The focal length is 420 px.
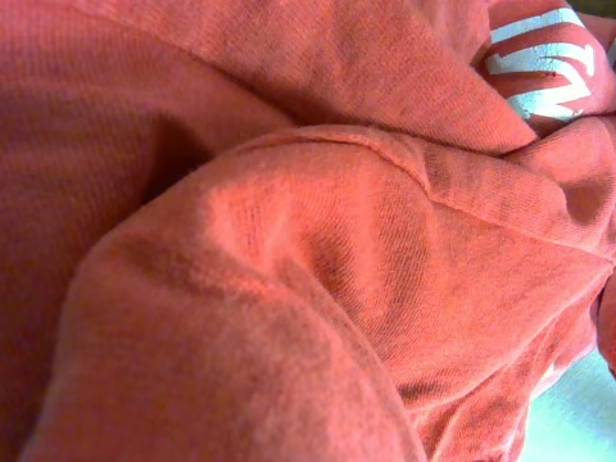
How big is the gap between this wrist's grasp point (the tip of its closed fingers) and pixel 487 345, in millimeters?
46

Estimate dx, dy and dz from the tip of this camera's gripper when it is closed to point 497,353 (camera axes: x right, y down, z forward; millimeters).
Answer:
(49, -2, 13)

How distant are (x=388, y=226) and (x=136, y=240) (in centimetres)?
4.6

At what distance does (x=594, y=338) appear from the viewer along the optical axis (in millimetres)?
175

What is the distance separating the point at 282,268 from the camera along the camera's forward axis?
68 millimetres

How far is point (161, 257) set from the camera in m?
0.059

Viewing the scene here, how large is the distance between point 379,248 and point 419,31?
0.049m

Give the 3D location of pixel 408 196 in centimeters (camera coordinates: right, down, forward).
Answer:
(2.1, -0.7, 8.5)

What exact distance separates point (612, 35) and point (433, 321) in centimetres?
15.4

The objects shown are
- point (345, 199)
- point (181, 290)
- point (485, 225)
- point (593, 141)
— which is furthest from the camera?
point (593, 141)

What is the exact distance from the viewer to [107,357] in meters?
0.055

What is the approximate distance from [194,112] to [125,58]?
0.047 ft

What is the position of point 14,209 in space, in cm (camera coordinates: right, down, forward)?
(-4.7, -0.3, 6.8)

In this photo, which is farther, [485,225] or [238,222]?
[485,225]

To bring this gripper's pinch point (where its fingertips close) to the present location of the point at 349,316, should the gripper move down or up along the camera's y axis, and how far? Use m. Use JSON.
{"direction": "up", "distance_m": 0.018}

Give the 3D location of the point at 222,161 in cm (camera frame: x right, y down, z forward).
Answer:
(-1.4, -1.2, 7.0)

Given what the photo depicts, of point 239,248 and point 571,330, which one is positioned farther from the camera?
point 571,330

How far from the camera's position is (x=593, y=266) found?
0.130 meters

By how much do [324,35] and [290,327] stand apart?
0.059 meters

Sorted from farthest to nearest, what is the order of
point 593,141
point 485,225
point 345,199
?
point 593,141
point 485,225
point 345,199

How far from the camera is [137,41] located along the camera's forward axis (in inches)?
2.88

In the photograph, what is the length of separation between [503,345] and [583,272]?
4.2 centimetres

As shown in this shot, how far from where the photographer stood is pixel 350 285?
0.078m

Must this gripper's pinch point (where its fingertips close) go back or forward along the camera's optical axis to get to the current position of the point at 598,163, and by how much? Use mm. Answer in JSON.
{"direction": "forward", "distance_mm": 33}

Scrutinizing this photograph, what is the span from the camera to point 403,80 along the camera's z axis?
0.295 ft

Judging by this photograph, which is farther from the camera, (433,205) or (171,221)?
(433,205)

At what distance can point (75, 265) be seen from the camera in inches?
2.79
